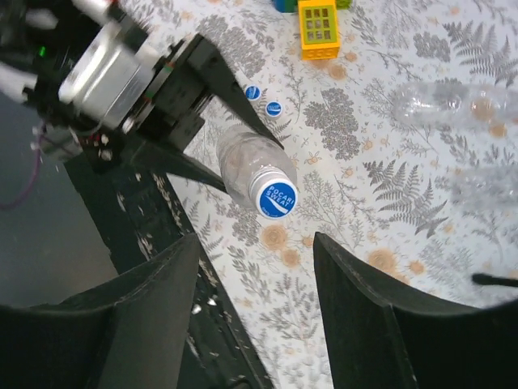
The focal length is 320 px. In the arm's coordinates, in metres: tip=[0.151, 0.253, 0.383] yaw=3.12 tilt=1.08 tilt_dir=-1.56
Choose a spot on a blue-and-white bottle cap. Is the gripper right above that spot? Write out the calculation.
Blue-and-white bottle cap: pixel (273, 194)
Spot straight below the gripper: (275, 257)
Error right in the image ≈ 0.007 m
Error up in the image ≈ 0.032 m
Image right, in the arm's axes = (cos(yaw), sin(yaw)) = (cos(3.12), sin(3.12)) = (-1.000, 0.022)
Image up, in the arm's axes = (-sin(yaw), cos(yaw)) = (-0.022, -1.000)
Move = error right · image right + error up · image up = 0.007 · (-1.000, 0.022) + 0.032 · (-0.022, -1.000) = (-0.008, -0.032) m
New position = tip + move = (0.151, 0.253) + (-0.008, -0.032) = (0.143, 0.221) m
Distance to move = √((-0.008)² + (-0.032)²) = 0.033 m
Lined up (within 0.02 m)? 0.033 ≥ 0.02, so no
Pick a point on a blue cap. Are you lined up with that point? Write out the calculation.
Blue cap: pixel (254, 93)
Spot straight below the gripper: (275, 257)
Error right in the image ≈ -0.033 m
Error up in the image ≈ 0.274 m
Image right, in the arm's axes = (cos(yaw), sin(yaw)) = (cos(3.12), sin(3.12)) = (-1.000, 0.022)
Image up, in the arm's axes = (-sin(yaw), cos(yaw)) = (-0.022, -1.000)
Move = error right · image right + error up · image up = -0.033 · (-1.000, 0.022) + 0.274 · (-0.022, -1.000) = (0.027, -0.275) m
New position = tip + move = (0.151, 0.253) + (0.027, -0.275) = (0.178, -0.022) m
Distance to move = √(0.027² + (-0.275)²) = 0.276 m
Lined up (within 0.02 m)? 0.276 ≥ 0.02, so no
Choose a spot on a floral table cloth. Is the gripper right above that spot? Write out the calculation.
Floral table cloth: pixel (358, 161)
Spot straight below the gripper: (275, 257)
Error right in the image ≈ 0.141 m
Error up in the image ≈ 0.156 m
Image right, in the arm's axes = (cos(yaw), sin(yaw)) = (cos(3.12), sin(3.12)) = (-1.000, 0.022)
Image up, in the arm's axes = (-sin(yaw), cos(yaw)) = (-0.022, -1.000)
Move = error right · image right + error up · image up = 0.141 · (-1.000, 0.022) + 0.156 · (-0.022, -1.000) = (-0.144, -0.153) m
New position = tip + move = (0.151, 0.253) + (-0.144, -0.153) = (0.007, 0.100) m
Distance to move = √((-0.144)² + (-0.153)²) = 0.210 m
Lined up (within 0.02 m)? 0.210 ≥ 0.02, so no
